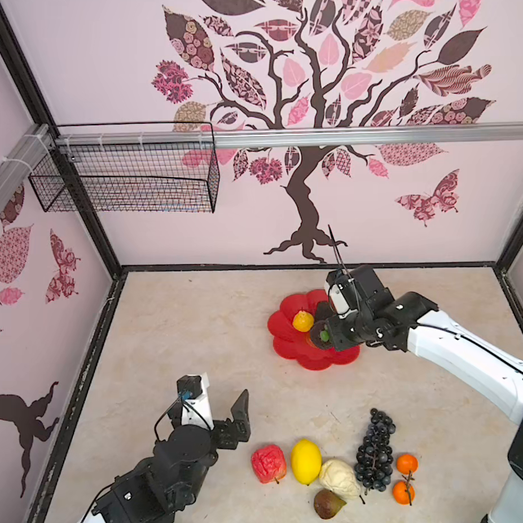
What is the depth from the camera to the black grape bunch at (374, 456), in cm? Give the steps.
Opposite edges: (372, 488), (376, 424)
True span ~ 12.6 cm
Span in pixels = sqrt((376 - 372)**2 + (488 - 424)**2) = 64 px
Focal length ~ 410 px
Depth = focal length * true span / span in pixels = 410 * 12.6 / 64 = 80.7 cm
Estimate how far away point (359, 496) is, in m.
0.82
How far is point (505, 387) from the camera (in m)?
0.49
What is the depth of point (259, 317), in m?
1.11
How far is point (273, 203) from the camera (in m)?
1.12
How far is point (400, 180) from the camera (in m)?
1.08
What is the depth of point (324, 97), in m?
0.90
